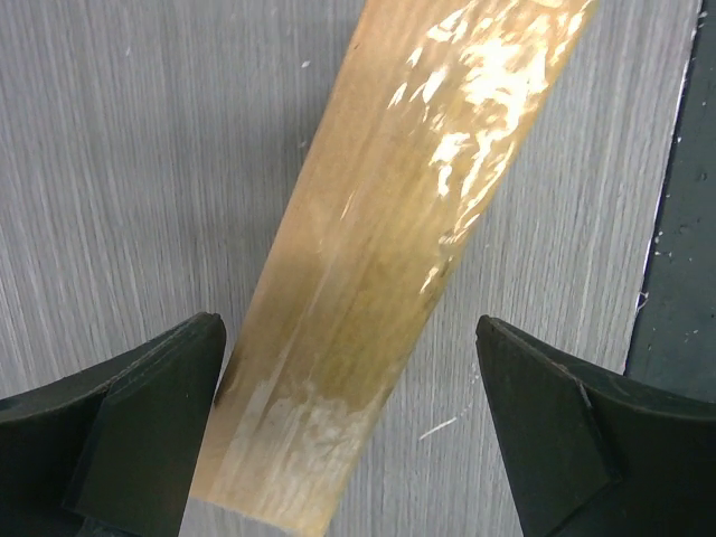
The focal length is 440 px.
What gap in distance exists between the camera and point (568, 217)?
8.46 inches

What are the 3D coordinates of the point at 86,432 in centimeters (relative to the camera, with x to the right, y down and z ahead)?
(-4.7, 2.8, 7.5)

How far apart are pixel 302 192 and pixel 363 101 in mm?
27

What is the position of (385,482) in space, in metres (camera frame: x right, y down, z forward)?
(0.016, 0.124, 0.257)

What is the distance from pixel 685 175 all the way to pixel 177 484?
24.8cm

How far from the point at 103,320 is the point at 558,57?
23.2 centimetres

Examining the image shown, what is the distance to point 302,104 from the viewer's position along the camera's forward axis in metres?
0.199

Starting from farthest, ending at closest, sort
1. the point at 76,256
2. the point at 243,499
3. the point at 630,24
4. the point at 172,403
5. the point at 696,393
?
the point at 696,393 > the point at 76,256 > the point at 630,24 > the point at 243,499 > the point at 172,403

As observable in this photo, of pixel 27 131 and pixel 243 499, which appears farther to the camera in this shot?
pixel 27 131

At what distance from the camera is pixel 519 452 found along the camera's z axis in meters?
0.111

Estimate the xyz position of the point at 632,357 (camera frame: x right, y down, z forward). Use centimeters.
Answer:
(14.8, 4.7, 23.6)

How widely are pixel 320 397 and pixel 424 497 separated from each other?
0.560 feet

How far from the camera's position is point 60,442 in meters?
0.069

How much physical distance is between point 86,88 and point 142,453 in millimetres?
177

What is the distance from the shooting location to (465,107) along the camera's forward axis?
0.357 feet

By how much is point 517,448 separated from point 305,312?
2.59 inches

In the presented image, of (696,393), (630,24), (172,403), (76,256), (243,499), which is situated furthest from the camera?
(696,393)

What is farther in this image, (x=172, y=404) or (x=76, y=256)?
(x=76, y=256)

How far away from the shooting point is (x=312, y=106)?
0.200 metres

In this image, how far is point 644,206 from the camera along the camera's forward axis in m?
0.213

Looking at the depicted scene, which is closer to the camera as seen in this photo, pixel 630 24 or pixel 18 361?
pixel 630 24

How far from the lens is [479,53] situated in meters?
0.106

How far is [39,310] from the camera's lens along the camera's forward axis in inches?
8.85
